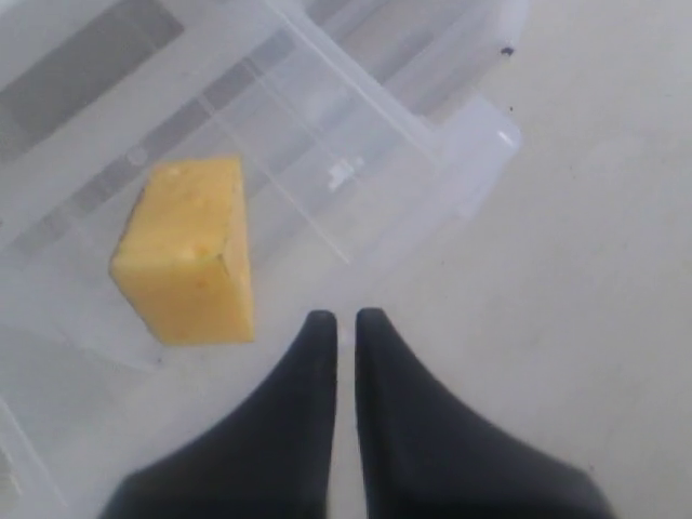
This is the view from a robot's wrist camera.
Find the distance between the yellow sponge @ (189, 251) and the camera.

14.7 centimetres

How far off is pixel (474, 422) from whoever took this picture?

7.7 centimetres

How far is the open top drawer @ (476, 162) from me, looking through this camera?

37.3 centimetres

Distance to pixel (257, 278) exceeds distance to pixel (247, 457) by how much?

30.0 centimetres

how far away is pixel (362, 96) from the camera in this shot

32.0 centimetres

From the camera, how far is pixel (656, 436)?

28.9 centimetres

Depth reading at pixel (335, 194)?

37.2 centimetres

